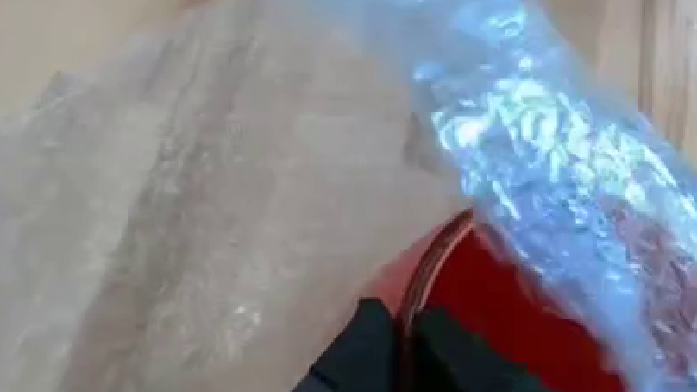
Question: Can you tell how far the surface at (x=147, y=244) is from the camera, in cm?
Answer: approximately 20.3 centimetres

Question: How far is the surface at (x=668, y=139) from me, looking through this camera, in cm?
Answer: approximately 28.4 centimetres

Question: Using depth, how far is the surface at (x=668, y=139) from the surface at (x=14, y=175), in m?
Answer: approximately 0.294 metres

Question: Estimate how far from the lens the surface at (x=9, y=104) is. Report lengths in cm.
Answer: approximately 20.5 centimetres

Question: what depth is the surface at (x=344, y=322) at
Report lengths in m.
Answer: approximately 0.213 metres

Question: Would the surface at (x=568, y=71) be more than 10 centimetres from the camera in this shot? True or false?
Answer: true

